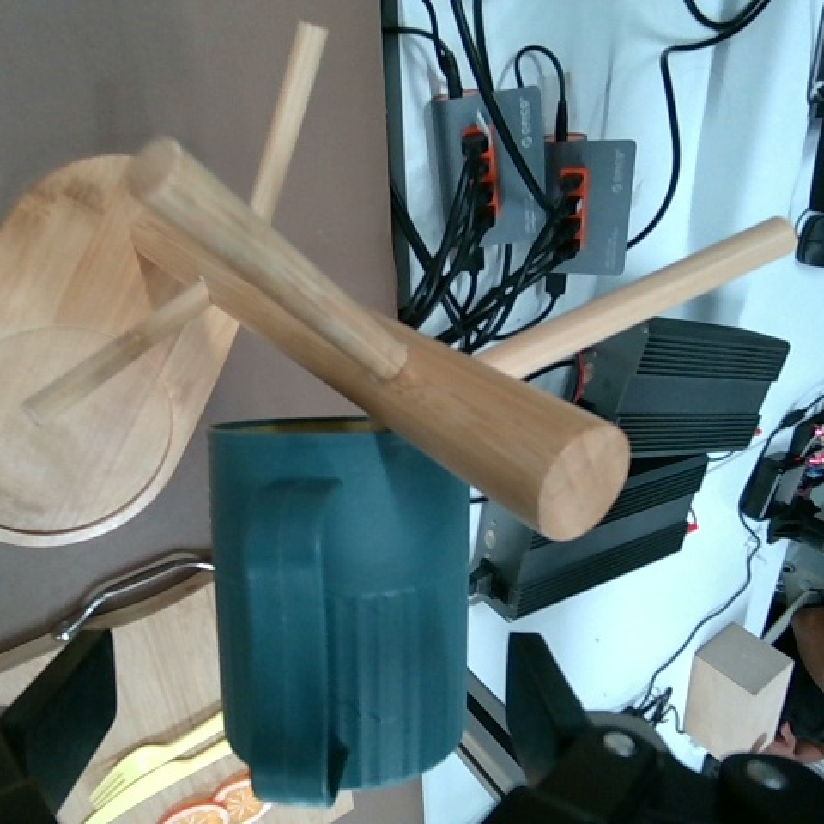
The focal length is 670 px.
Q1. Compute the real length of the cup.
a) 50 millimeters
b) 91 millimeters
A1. b

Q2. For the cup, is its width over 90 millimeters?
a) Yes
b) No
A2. b

